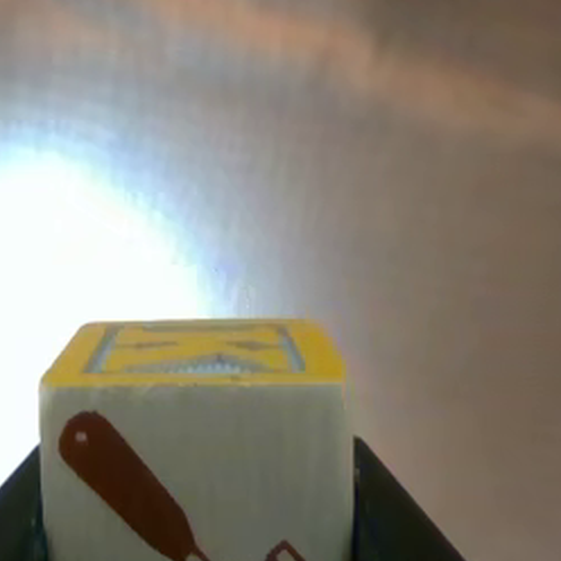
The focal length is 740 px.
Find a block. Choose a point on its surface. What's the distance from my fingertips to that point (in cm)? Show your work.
Where the fingertips would meet: at (188, 504), depth ~ 9.5 cm
Block: at (193, 410), depth ~ 6.8 cm
Forward = object depth - fingertip depth = 6.8 - 9.5 = -2.7 cm
Right of the fingertips ~ 0.1 cm
Down from the fingertips ~ -1.9 cm
Distance = sqrt(forward**2 + right**2 + down**2) = sqrt((-2.7)**2 + 0.1**2 + (-1.9)**2) = 3.3 cm
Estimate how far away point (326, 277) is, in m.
0.200
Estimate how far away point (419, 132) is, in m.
0.185
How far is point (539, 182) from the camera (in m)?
0.186
